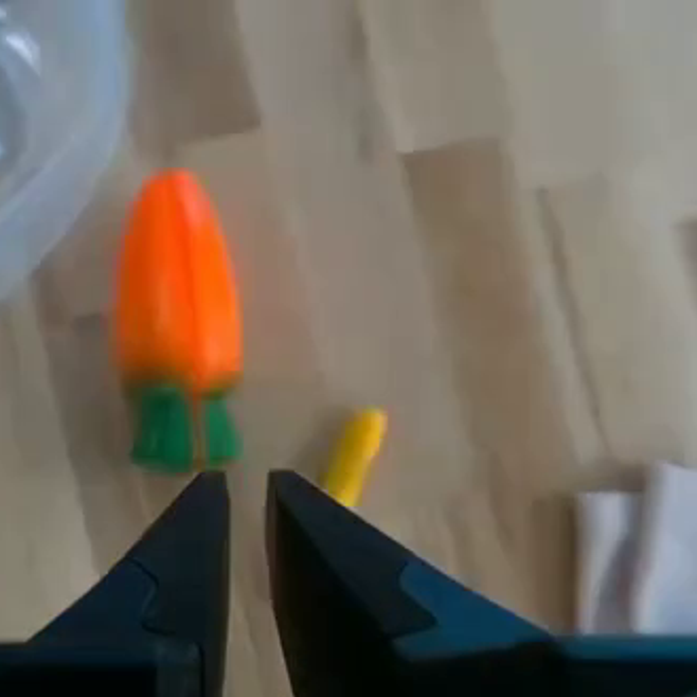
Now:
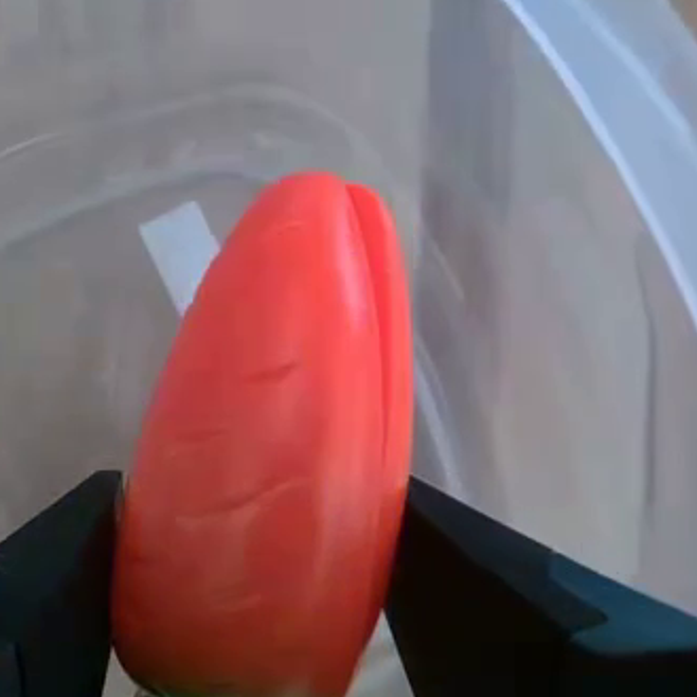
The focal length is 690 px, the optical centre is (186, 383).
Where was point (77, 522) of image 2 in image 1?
on the gripper
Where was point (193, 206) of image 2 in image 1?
out of view
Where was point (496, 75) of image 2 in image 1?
out of view
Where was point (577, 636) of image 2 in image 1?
on the gripper
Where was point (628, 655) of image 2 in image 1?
on the gripper
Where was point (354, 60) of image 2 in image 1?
out of view
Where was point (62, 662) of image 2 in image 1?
on the gripper
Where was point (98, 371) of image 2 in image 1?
out of view
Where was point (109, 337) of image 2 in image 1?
out of view
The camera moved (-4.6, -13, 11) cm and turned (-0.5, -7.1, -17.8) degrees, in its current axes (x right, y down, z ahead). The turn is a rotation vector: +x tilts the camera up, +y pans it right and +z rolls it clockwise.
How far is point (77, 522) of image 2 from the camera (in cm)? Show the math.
Same point in image 1: it moves with the camera, so can't triangulate
Depth by eye ~ 8.5 cm
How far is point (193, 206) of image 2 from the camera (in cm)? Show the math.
Same point in image 1: out of view, so can't triangulate
Depth by eye ~ 13.0 cm
